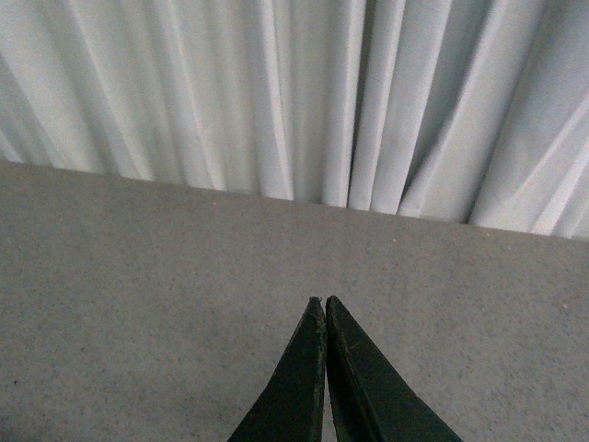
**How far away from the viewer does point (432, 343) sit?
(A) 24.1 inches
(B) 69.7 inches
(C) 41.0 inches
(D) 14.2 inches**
(D)

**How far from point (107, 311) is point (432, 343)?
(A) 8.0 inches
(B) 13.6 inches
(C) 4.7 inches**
(B)

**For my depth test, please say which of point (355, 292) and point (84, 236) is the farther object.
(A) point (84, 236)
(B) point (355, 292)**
(A)

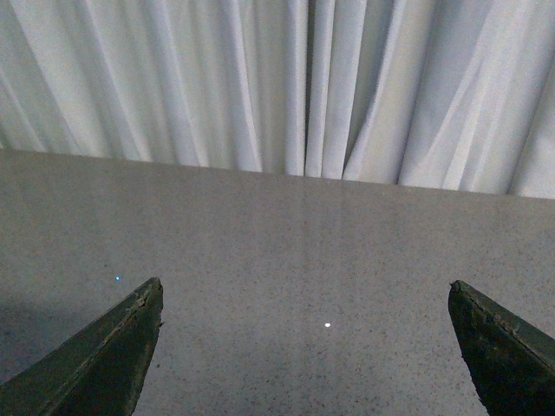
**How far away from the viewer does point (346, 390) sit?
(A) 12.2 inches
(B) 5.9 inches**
(A)

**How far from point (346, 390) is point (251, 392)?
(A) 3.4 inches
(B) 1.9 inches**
(A)

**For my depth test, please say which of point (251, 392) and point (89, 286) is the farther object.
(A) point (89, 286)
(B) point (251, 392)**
(A)

